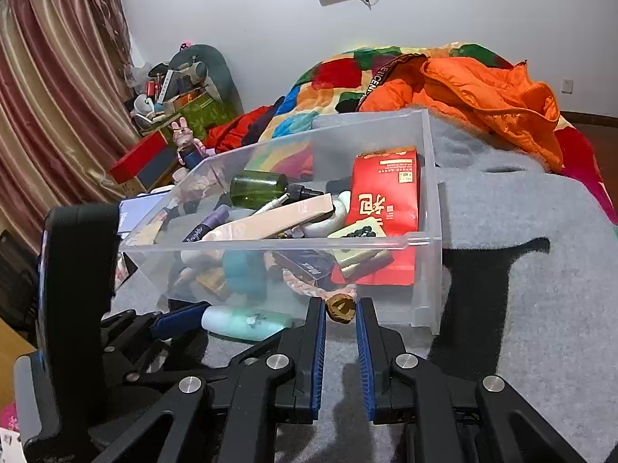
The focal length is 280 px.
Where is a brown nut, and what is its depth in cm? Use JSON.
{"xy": [340, 307], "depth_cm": 12.4}
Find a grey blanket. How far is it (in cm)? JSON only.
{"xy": [547, 299], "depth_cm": 13.7}
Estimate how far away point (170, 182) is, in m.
1.148
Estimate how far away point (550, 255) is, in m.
0.153
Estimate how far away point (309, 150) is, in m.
0.265
